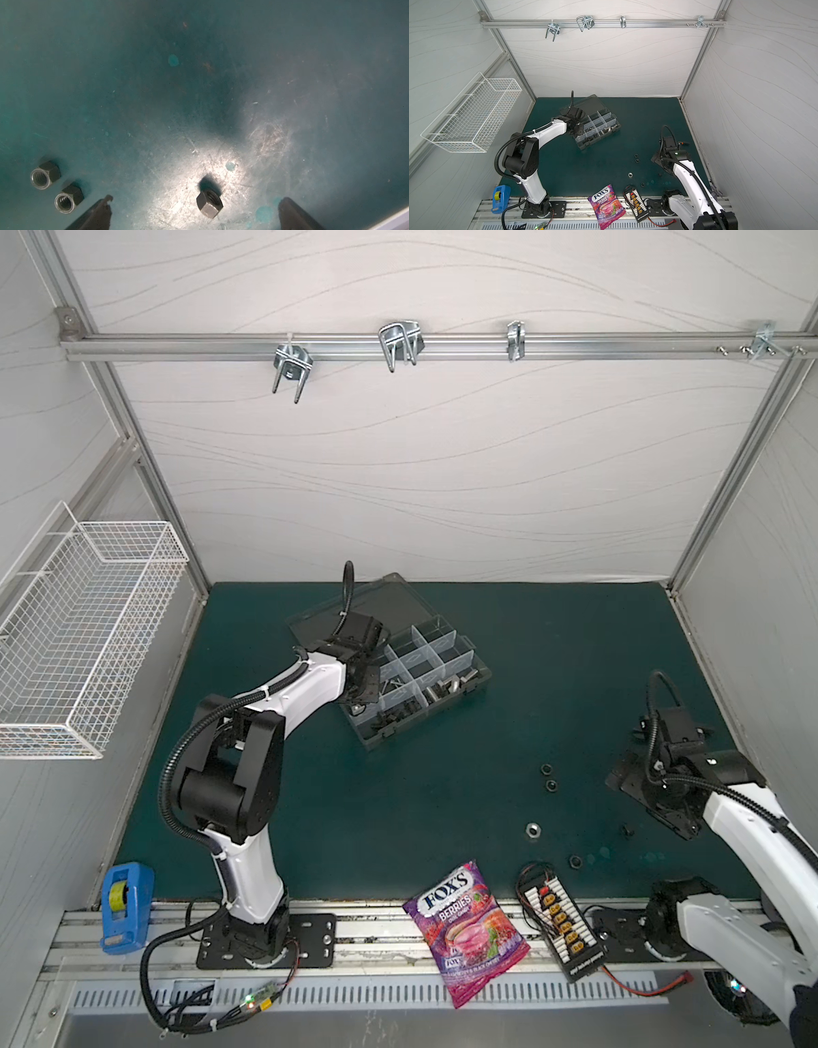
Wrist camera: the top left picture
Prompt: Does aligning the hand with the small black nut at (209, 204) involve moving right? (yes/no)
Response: Yes

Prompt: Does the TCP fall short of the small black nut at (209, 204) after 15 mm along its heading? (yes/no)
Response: Yes

